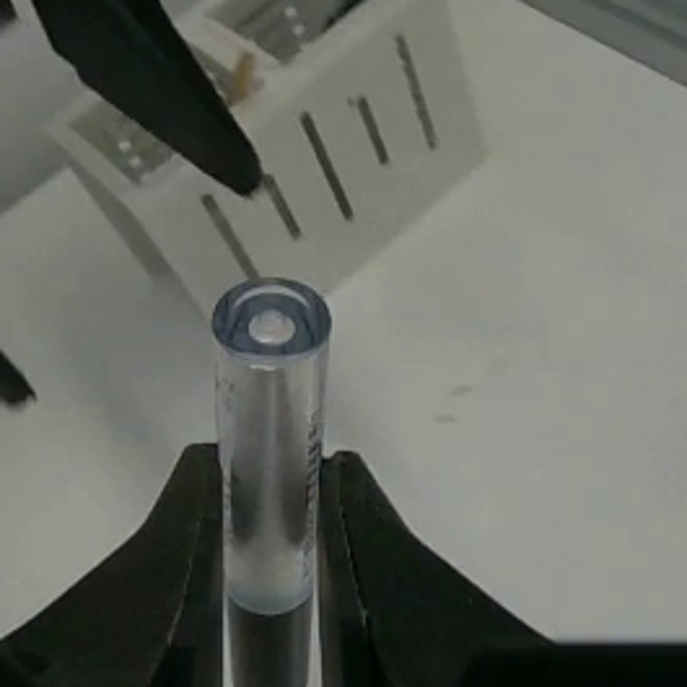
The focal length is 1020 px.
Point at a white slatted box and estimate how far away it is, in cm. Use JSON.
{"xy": [359, 117], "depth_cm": 50.9}
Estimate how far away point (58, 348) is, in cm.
61.6
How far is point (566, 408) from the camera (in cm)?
47.5
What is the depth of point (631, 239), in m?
0.52
